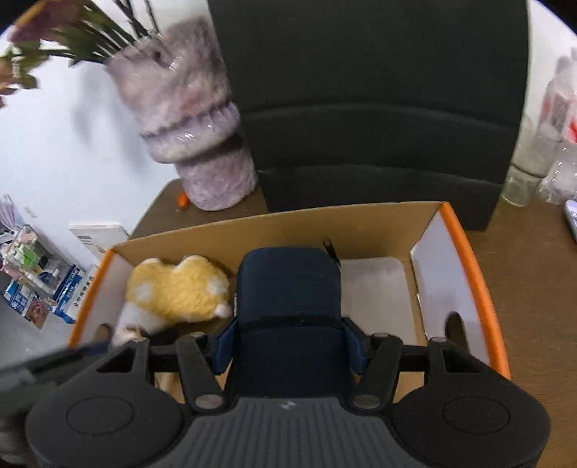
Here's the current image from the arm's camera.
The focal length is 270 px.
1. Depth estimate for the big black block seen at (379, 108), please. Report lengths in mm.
185 mm
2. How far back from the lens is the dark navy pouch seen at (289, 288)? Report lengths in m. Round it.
0.13 m
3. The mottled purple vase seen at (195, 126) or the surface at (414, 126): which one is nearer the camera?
the surface at (414, 126)
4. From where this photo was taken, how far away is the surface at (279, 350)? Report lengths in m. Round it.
0.11 m
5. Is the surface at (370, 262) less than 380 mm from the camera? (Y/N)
Y
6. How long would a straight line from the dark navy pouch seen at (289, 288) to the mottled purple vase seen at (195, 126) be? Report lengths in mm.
207 mm
